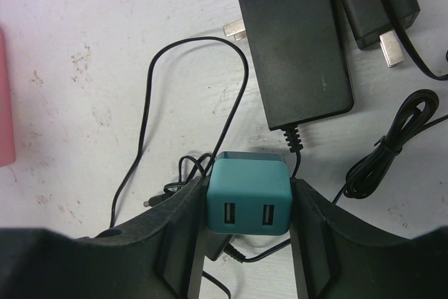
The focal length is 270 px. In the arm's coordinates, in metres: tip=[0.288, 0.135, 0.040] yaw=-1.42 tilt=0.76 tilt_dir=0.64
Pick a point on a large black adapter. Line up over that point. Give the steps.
Large black adapter: pixel (297, 56)
Where the gripper would land: (248, 182)
Gap right in the picture ≈ 0.024 m
Gap up in the picture ≈ 0.066 m
Picture right, in the arm's axes = (cos(yaw), sin(yaw)) = (cos(-1.42), sin(-1.42)) = (0.150, -0.989)
Picture up, in the arm's axes = (-sin(yaw), cos(yaw)) = (0.989, 0.150)
Move = gap right * picture right + gap up * picture up = 0.024 * (0.150, -0.989) + 0.066 * (0.989, 0.150) = (0.069, -0.014) m
Target = tip + move = (0.288, 0.135) + (0.069, -0.014) = (0.357, 0.121) m
Distance to move = sqrt(0.069^2 + (-0.014)^2) = 0.070 m
Lined up already (within 0.02 m)? 0.070 >= 0.02, so no
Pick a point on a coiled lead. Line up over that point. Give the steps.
Coiled lead: pixel (391, 150)
Where the gripper would land: (248, 182)
Gap right in the picture ≈ 0.069 m
Gap up in the picture ≈ 0.022 m
Picture right, in the arm's axes = (cos(yaw), sin(yaw)) = (cos(-1.42), sin(-1.42)) = (0.150, -0.989)
Picture up, in the arm's axes = (-sin(yaw), cos(yaw)) = (0.989, 0.150)
Move = gap right * picture right + gap up * picture up = 0.069 * (0.150, -0.989) + 0.022 * (0.989, 0.150) = (0.032, -0.065) m
Target = tip + move = (0.288, 0.135) + (0.032, -0.065) = (0.320, 0.070) m
Distance to move = sqrt(0.032^2 + (-0.065)^2) = 0.072 m
Lined up already (within 0.02 m)? 0.072 >= 0.02, so no
